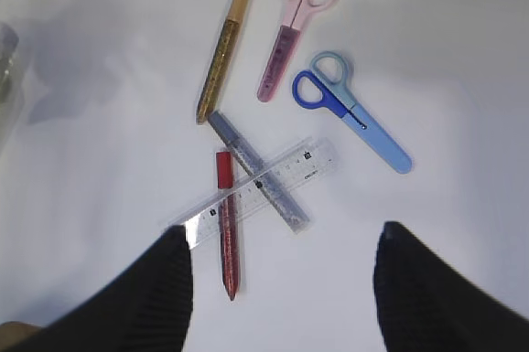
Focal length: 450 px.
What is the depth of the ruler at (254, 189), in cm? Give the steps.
True span ~ 3.1 cm
Opposite edges: (247, 177), (264, 207)
Span in the image = sqrt((264 - 247)**2 + (207 - 177)**2) = 34 px
Depth = focal length * true span / span in the image = 450 * 3.1 / 34 = 41.0 cm
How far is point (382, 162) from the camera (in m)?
0.373
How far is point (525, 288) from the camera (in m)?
0.341
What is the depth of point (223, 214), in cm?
39.9
